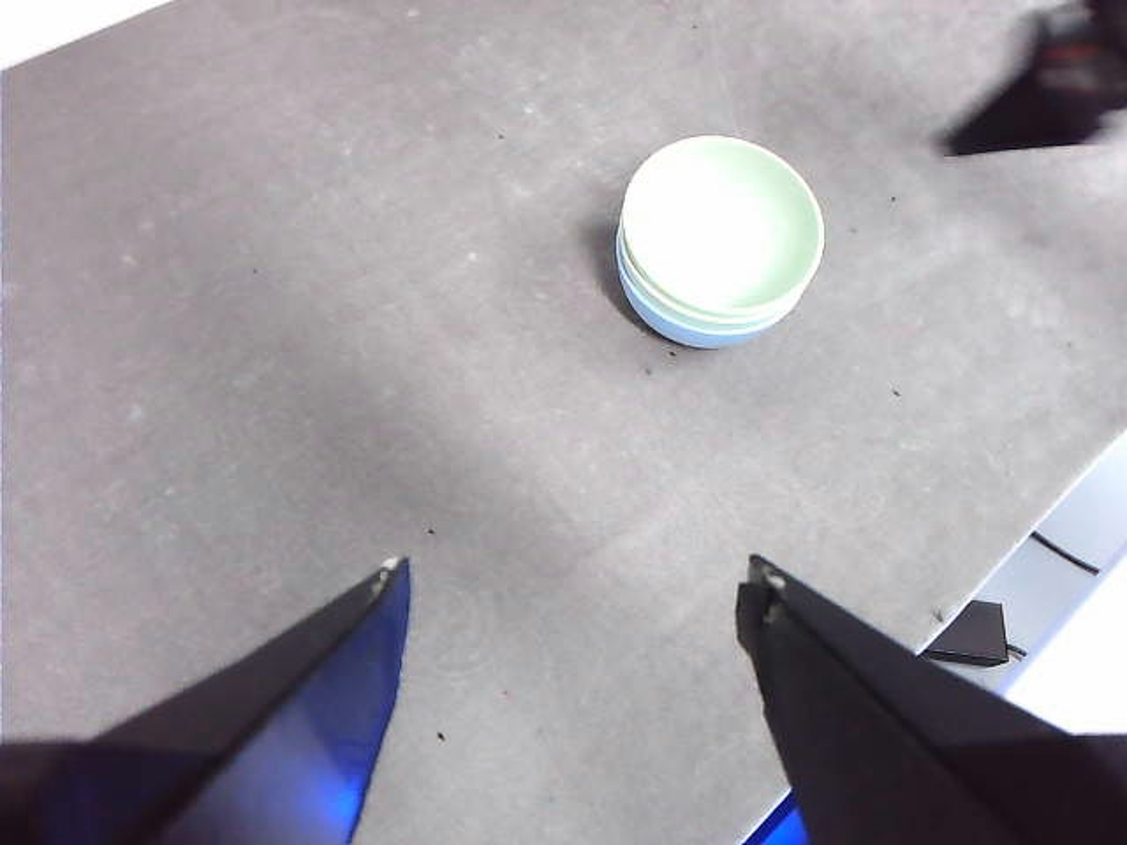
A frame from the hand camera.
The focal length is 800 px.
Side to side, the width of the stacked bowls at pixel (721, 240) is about 15.2 cm.
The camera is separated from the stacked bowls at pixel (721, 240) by 62.1 cm.
